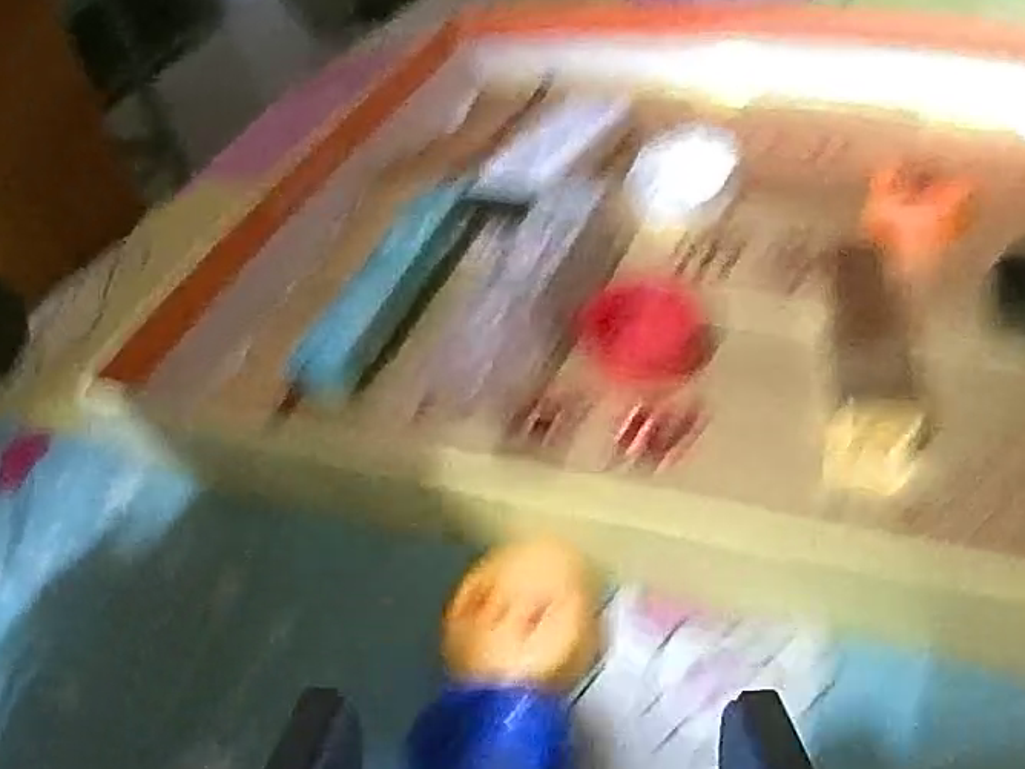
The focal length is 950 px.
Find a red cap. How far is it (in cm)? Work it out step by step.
Location: (645, 333)
Edges: (576, 331), (705, 331)
Size in pixels = 705 - 576 = 129 px
Actual size ≈ 3.3 cm
Depth = focal length × actual size / size in pixels = 950 × 3.3 / 129 = 24.3 cm
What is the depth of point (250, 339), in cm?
27.8
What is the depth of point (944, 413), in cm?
20.8
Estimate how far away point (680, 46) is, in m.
0.327
